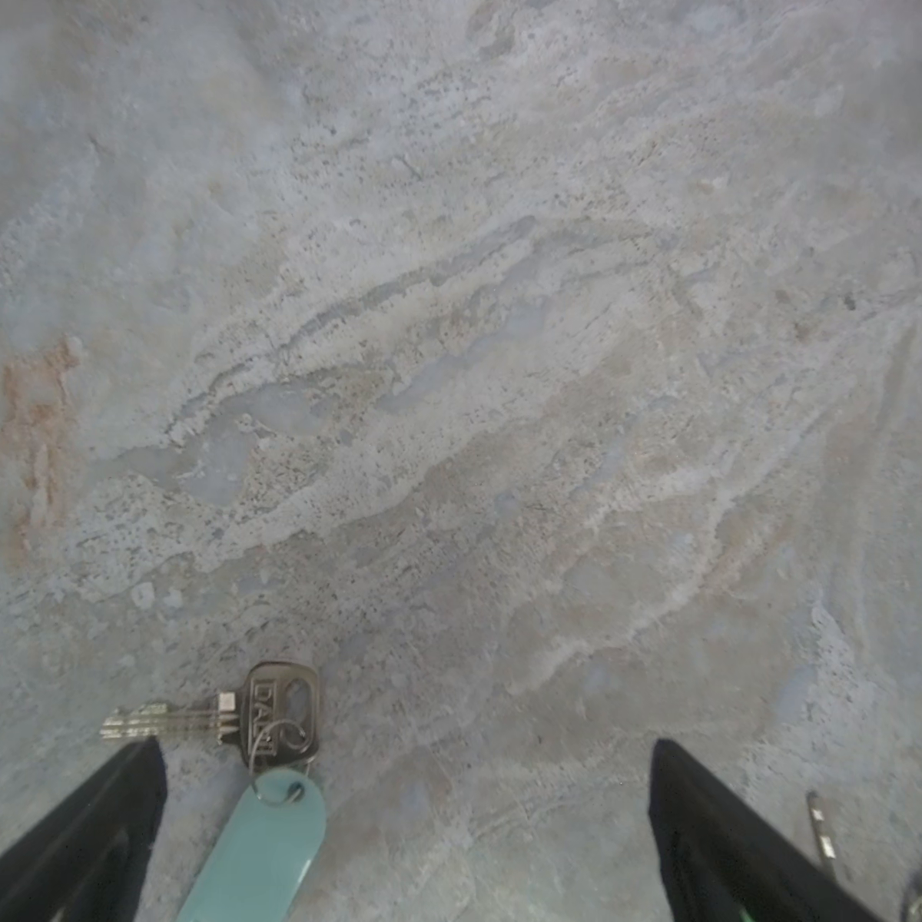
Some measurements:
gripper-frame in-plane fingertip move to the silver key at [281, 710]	1.2 in to the left, 0.9 in down
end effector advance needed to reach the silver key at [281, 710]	1.2 in
